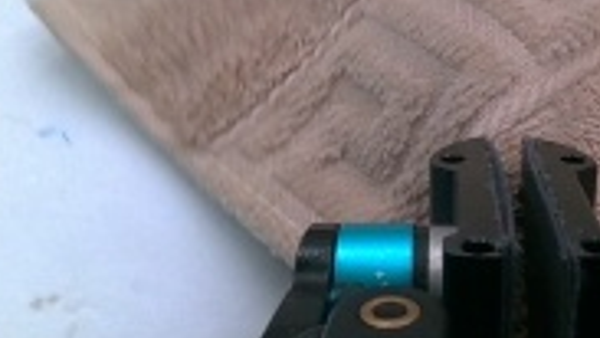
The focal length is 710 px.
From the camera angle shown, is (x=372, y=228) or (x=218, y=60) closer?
(x=372, y=228)

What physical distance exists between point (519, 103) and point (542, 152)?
0.084ft

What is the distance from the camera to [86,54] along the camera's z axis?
14.8 centimetres

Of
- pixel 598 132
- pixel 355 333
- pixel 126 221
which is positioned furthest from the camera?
pixel 126 221

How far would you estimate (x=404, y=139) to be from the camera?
125 millimetres

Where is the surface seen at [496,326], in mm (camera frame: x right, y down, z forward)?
(22, 18, 78)

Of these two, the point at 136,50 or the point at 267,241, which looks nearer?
the point at 267,241

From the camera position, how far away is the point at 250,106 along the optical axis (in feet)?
0.446

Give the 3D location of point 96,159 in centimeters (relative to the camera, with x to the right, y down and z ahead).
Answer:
(-3.8, -0.2, 14.7)

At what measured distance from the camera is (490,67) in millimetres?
132

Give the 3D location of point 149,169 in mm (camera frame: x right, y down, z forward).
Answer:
(-27, 0, 142)

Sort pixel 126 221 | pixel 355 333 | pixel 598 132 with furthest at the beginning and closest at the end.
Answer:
pixel 126 221 → pixel 598 132 → pixel 355 333

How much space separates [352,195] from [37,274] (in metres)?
0.059

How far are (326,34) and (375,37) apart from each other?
0.010 metres

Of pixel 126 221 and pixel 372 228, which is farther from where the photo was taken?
pixel 126 221

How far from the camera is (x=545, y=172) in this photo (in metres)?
0.093

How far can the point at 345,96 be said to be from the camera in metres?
0.135

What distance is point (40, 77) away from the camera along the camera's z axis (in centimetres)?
15.9

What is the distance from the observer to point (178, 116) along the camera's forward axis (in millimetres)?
134

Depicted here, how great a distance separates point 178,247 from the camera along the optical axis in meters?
0.135

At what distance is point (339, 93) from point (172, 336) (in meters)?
0.052

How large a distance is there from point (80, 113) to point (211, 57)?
2.9 cm

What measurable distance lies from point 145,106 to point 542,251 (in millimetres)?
80
